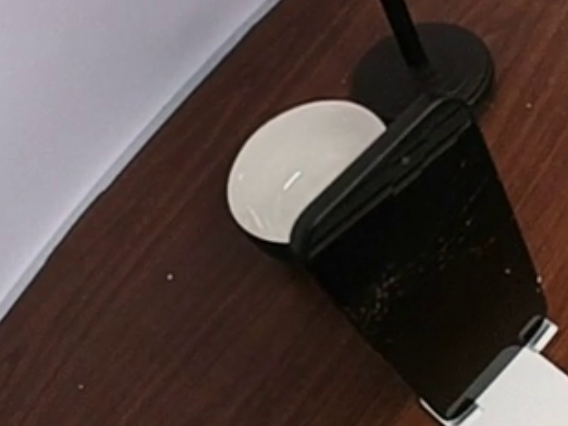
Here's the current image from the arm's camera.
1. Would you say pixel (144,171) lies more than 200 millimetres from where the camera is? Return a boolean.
True
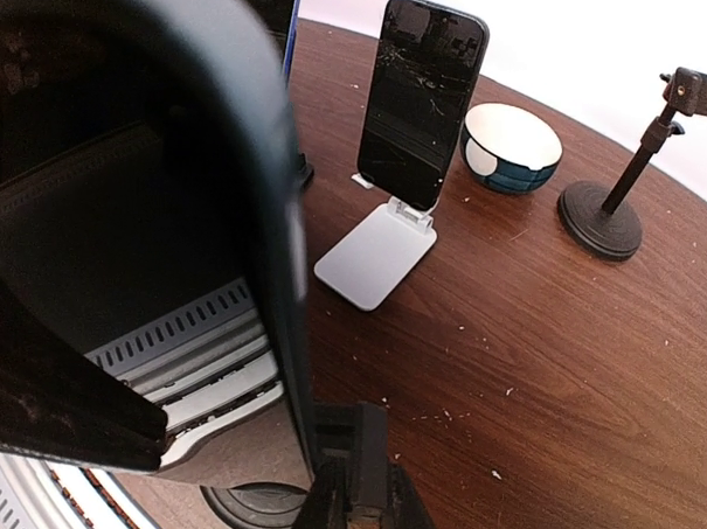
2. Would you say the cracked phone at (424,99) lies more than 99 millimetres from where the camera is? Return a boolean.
True
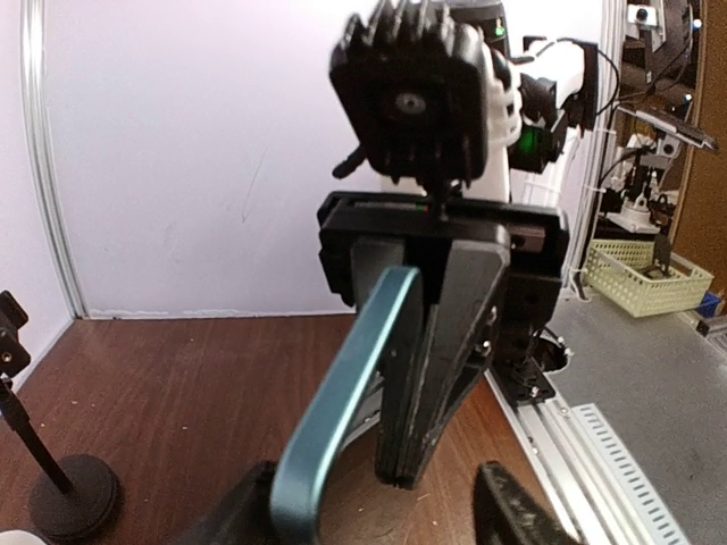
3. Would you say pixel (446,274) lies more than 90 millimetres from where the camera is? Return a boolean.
True
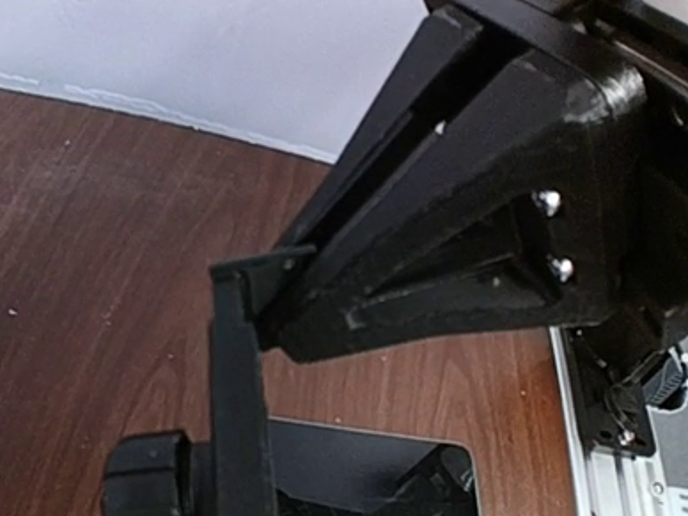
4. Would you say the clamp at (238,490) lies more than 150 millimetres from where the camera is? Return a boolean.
False
